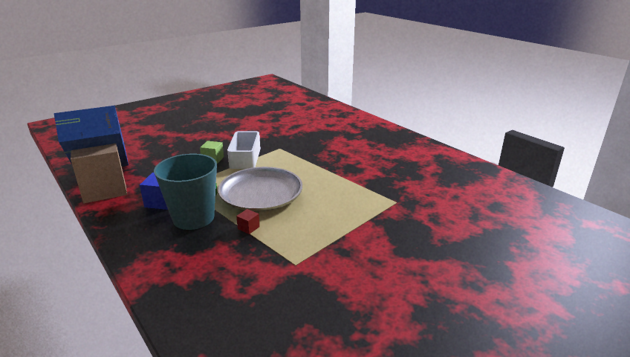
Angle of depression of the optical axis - 29°
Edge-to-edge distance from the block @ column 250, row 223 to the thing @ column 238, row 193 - 0.5 in
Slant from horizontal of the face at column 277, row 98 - 0°
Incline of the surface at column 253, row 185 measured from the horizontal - 0°
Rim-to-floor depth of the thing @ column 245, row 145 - 1.2 in
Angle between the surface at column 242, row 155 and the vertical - 2°
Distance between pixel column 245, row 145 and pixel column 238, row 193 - 7.2 in
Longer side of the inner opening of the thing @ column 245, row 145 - 3.4 in
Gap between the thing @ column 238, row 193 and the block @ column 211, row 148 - 3.0 in
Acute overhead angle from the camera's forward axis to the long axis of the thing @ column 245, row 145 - 1°
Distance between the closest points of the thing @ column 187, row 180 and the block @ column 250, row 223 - 1.6 in
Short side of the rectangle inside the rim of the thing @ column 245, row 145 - 1.6 in
